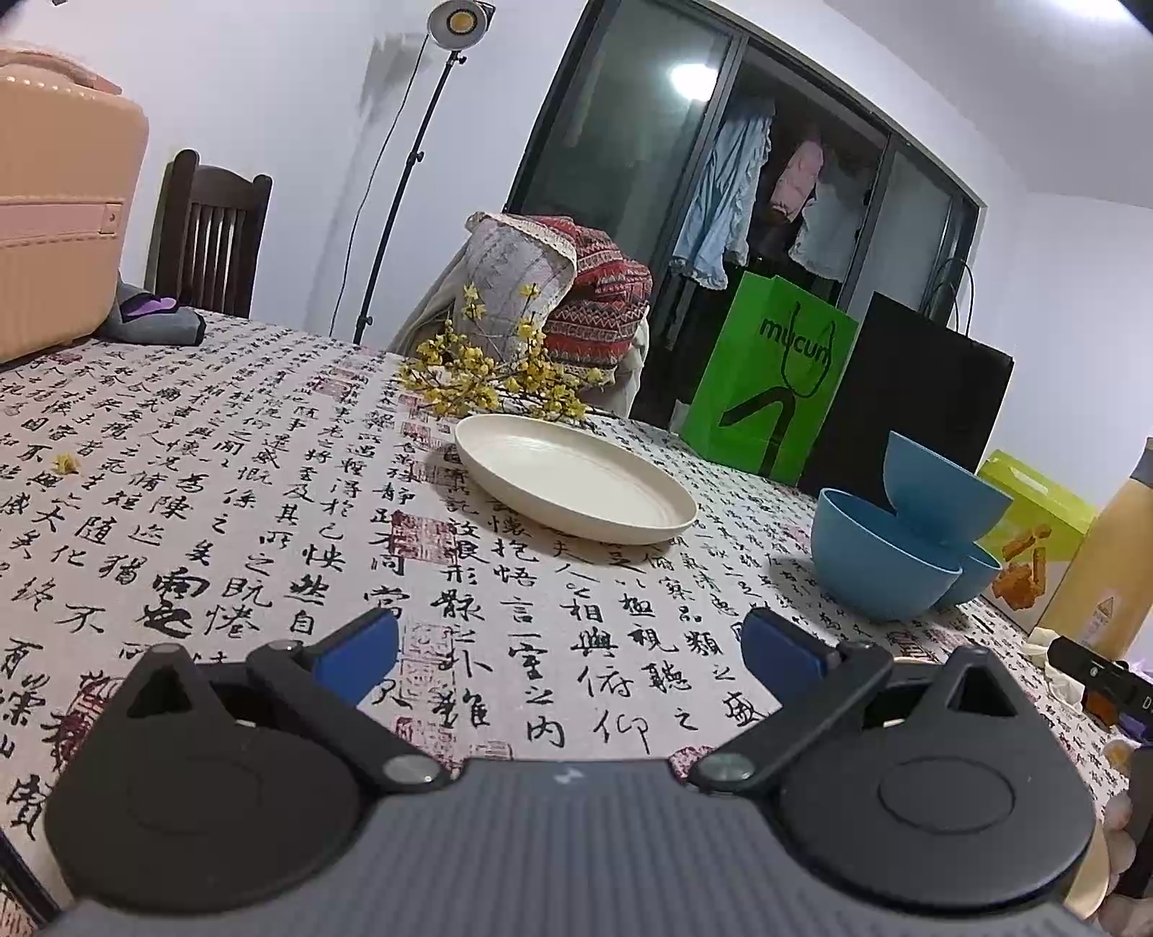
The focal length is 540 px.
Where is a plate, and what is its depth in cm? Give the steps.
Location: (554, 473)
Opposite edges: (455, 436), (688, 526)
Span in the image = sqrt((688 - 455)^2 + (526 - 436)^2) = 250 px
Real span: about 19.8 cm
Distance = focal length * real span / span in the image = 540 * 19.8 / 250 = 42.8 cm
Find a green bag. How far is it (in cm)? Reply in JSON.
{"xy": [782, 349], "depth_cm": 69.2}
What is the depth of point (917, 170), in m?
2.10
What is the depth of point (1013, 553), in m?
0.57
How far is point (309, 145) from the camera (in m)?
1.16
